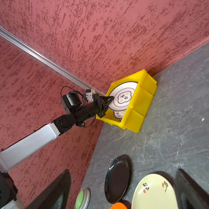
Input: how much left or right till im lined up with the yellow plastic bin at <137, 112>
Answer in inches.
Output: 2.8 inches to the right.
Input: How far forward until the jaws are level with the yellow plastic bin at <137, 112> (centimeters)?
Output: 37.4 centimeters.
